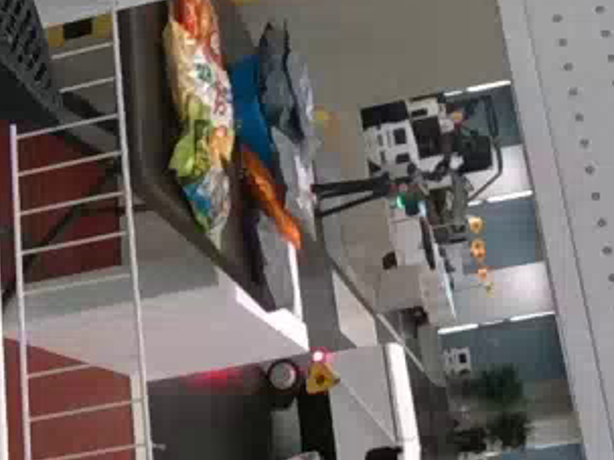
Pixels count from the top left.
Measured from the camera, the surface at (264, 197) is 176 centimetres away.
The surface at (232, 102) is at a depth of 163 centimetres.
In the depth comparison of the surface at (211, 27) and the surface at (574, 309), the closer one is the surface at (574, 309).
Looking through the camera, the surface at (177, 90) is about 142 centimetres away.
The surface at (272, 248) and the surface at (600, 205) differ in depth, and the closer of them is the surface at (600, 205).
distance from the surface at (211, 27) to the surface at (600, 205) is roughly 129 centimetres
